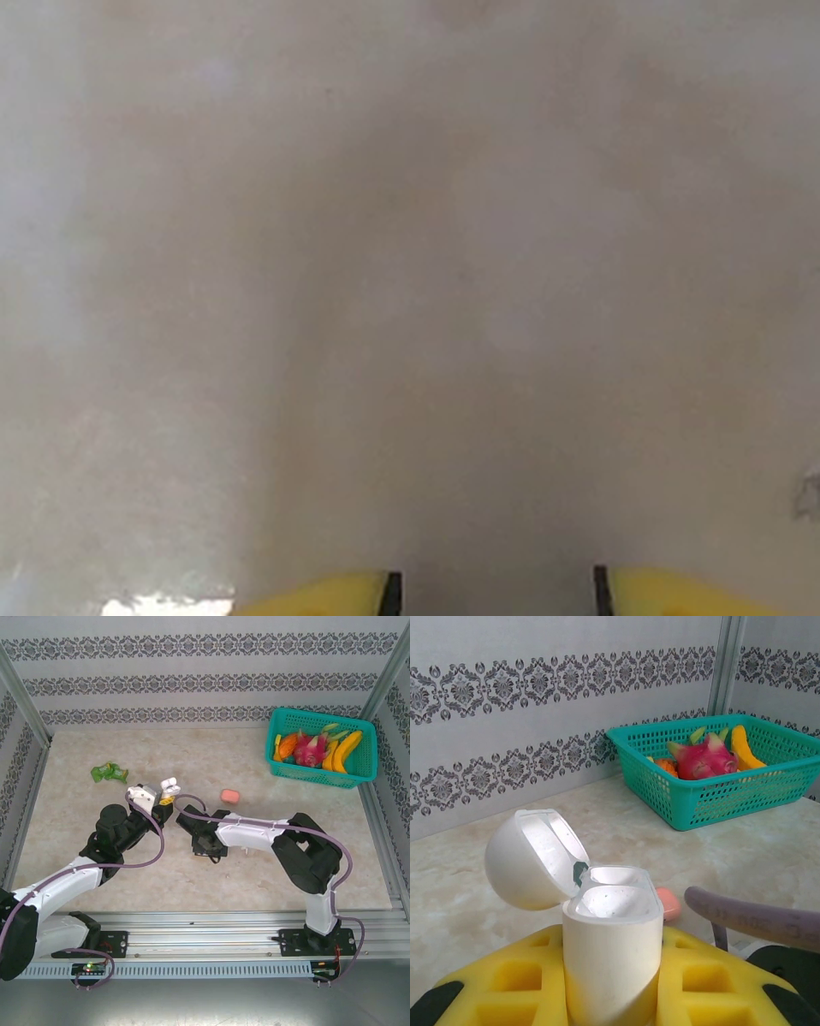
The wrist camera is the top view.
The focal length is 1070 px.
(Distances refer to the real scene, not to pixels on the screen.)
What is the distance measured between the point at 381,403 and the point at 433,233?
0.052ft

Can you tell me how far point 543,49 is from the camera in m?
0.08

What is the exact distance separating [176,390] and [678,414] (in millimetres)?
44

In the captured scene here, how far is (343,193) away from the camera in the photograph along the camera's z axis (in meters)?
0.09

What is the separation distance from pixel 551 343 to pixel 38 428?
4.7cm

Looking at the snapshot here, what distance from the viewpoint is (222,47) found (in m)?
0.09

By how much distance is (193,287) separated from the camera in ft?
0.31

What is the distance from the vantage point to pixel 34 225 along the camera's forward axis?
0.09 meters

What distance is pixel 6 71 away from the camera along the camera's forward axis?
91mm

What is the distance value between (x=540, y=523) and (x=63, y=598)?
45mm

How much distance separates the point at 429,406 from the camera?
9.3 cm

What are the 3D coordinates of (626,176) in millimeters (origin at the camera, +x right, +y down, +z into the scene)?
(18, -11, 86)

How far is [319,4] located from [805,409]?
0.174ft

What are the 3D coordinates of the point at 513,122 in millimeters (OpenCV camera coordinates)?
(9, -15, 86)

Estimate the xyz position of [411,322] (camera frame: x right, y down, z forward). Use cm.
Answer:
(0.0, 0.1, 9.2)

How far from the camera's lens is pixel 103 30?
89 millimetres

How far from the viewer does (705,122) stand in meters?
0.08
